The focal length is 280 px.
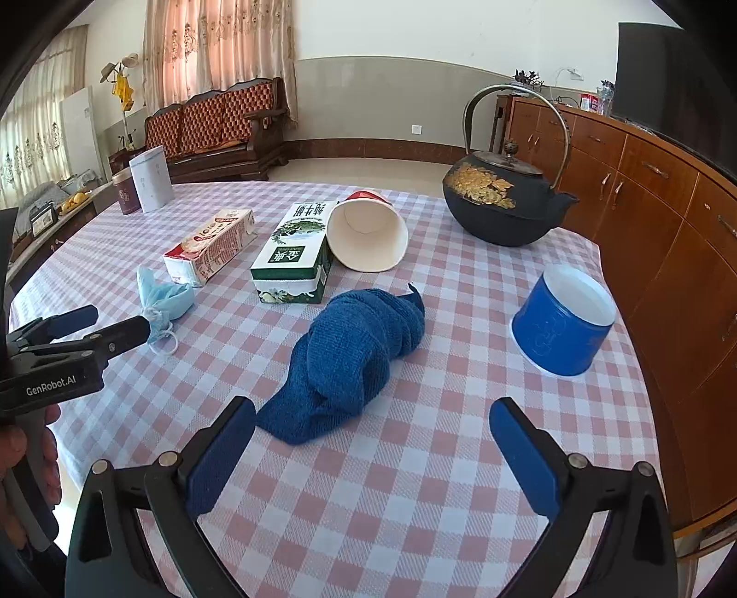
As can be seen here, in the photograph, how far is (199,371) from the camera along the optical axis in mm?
176

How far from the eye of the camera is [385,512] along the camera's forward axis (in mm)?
118

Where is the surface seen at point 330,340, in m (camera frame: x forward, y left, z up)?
(0.136, 0.020, -0.011)

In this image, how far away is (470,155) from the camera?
27.9 cm

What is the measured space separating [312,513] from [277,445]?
0.045 meters

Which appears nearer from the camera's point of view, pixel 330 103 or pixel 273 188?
pixel 273 188

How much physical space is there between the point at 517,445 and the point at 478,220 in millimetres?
254

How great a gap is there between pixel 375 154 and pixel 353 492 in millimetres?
2592

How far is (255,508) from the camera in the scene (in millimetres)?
115

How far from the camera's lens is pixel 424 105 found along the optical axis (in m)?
1.850

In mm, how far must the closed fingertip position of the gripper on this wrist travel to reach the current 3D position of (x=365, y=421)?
37

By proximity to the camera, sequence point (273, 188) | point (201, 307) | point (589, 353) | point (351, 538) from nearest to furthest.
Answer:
point (351, 538), point (589, 353), point (201, 307), point (273, 188)

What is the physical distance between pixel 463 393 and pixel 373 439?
64 millimetres

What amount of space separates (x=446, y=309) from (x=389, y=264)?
0.068 m

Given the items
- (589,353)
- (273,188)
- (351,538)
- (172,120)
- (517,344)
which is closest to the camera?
(351,538)

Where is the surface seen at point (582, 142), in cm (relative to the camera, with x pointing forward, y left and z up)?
(82.5, -95.5, 79.6)

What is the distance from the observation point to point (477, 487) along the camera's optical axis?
0.412 feet

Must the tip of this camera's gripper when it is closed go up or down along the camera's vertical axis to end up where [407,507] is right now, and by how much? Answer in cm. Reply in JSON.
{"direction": "down", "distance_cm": 6.1}

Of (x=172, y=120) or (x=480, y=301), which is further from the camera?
(x=172, y=120)

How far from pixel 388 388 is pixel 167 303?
0.194m

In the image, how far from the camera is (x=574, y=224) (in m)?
1.014

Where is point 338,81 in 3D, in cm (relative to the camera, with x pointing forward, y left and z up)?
(173.1, 28.0, 196.8)

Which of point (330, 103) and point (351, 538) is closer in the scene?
point (351, 538)

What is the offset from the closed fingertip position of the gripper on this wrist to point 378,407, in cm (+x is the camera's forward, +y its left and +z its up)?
(3.5, -0.3, -1.7)

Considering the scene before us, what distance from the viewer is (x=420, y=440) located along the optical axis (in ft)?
0.486

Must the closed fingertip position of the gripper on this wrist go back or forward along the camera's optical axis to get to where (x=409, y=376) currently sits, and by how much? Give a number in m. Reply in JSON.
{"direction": "forward", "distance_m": 0.050}

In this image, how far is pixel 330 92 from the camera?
1809 millimetres
